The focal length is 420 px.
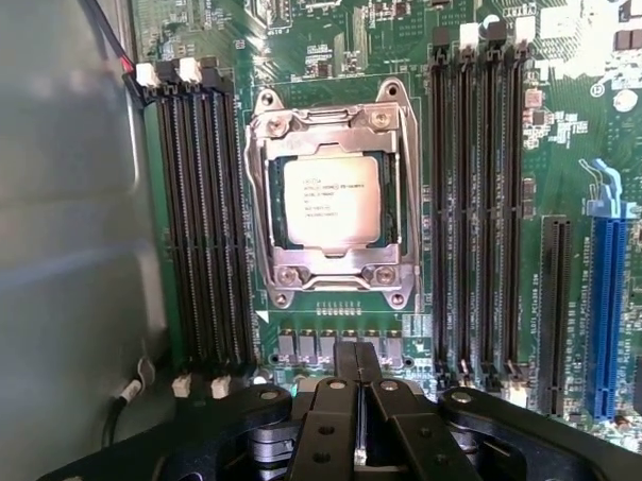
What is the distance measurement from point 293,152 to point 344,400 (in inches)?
4.65

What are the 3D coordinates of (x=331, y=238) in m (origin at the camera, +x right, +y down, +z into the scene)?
(0.005, -0.001, 0.192)

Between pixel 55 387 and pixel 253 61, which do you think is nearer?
pixel 55 387

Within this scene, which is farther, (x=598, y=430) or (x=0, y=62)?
(x=598, y=430)

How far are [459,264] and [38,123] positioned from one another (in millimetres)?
175

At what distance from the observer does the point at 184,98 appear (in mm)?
194

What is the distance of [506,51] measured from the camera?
0.163 metres

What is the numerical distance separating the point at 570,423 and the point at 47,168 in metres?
0.249

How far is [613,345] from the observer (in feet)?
0.580

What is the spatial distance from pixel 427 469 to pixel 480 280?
0.424 feet

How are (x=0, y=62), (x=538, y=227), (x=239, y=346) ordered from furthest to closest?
(x=239, y=346) → (x=538, y=227) → (x=0, y=62)

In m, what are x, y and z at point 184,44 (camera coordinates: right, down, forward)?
(-0.064, -0.093, 0.195)

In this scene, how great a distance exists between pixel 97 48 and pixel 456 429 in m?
0.197

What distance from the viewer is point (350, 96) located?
0.187 metres

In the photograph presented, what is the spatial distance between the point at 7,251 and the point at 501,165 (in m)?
0.190

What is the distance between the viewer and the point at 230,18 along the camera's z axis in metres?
0.190

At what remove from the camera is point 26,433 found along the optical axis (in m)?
0.143

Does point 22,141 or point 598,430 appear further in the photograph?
point 598,430

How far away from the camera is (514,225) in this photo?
0.594ft

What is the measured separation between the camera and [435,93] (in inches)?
6.96

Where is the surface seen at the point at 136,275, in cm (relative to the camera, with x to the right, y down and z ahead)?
(-9.1, 1.7, 20.6)

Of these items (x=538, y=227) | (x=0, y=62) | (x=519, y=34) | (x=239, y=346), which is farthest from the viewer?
(x=239, y=346)

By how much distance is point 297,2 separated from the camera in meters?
0.184
